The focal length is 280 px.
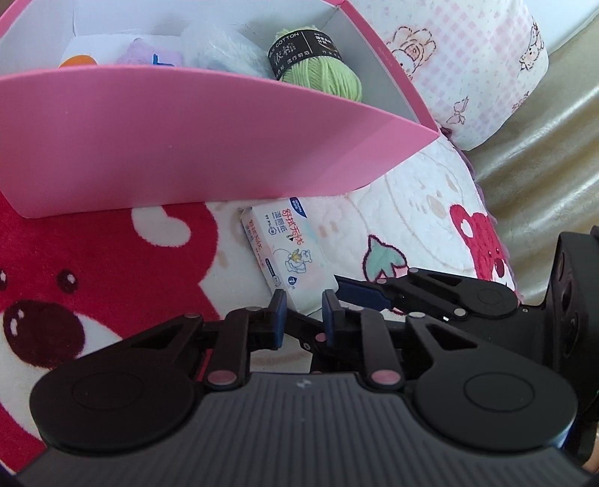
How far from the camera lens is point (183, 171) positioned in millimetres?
137

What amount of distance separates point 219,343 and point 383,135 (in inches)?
5.90

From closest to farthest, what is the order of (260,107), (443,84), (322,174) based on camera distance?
1. (260,107)
2. (322,174)
3. (443,84)

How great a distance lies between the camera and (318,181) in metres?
0.210

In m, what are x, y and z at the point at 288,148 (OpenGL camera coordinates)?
(-0.007, 0.045, -0.150)

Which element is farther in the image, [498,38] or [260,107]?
[498,38]

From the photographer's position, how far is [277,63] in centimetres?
22.3

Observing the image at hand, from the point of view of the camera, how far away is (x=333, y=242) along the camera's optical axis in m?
0.233

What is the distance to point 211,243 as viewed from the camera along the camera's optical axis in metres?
0.178

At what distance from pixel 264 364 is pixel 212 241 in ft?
0.284

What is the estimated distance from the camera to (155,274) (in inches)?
5.81

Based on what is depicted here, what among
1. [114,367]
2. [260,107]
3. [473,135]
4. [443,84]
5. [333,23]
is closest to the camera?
[114,367]

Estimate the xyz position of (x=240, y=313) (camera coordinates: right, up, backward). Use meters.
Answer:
(-0.023, -0.031, -0.099)

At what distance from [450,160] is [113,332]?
0.544 meters

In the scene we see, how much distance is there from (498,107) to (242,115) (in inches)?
25.45

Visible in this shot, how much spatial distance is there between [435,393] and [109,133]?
0.448 ft

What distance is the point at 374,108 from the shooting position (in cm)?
13.4

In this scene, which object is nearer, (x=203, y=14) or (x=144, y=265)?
(x=144, y=265)

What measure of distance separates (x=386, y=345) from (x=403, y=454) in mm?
40

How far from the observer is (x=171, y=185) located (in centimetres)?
14.7

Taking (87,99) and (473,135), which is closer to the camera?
(87,99)

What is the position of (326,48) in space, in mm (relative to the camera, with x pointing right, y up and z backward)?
(22, 165, -213)

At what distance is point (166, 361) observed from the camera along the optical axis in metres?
0.062
